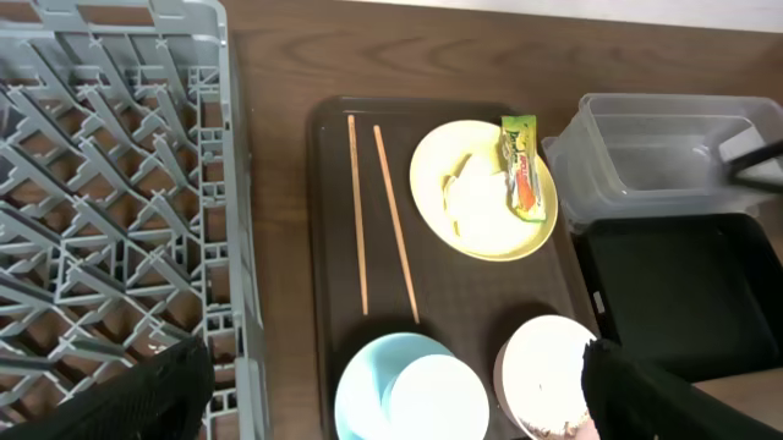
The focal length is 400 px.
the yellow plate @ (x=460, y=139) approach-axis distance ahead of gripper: 42.1 cm
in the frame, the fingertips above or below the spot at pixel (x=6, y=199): Below
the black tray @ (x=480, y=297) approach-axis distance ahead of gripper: 27.9 cm
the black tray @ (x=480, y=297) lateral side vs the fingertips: Right
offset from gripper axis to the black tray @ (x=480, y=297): 9.3 cm right and 19.2 cm down
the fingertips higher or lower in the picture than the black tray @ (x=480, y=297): Lower
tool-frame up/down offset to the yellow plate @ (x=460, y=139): 5.6 cm down
